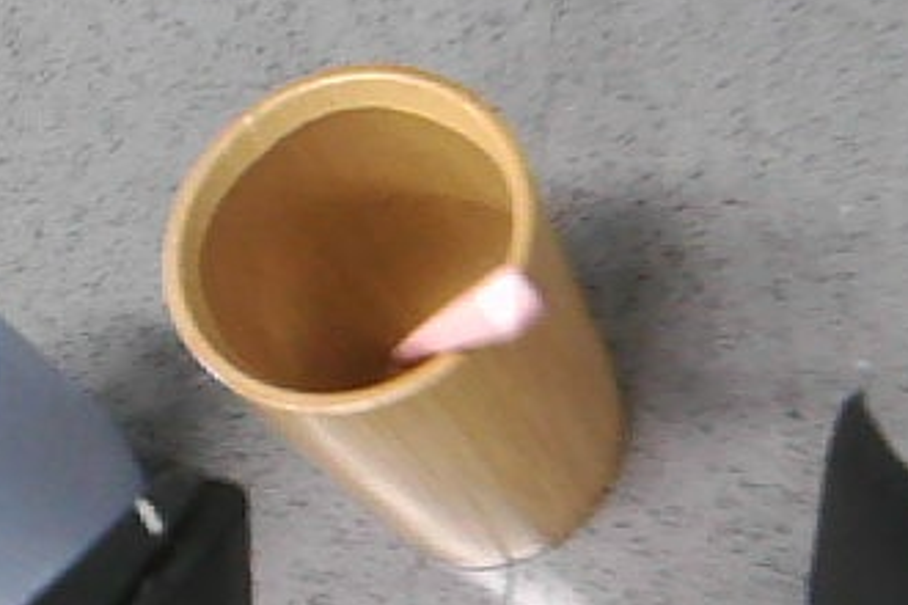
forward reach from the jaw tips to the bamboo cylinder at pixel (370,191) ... 21.7 cm
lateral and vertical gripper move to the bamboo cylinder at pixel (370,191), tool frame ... left by 3.6 cm / down by 4.8 cm
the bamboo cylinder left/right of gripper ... left
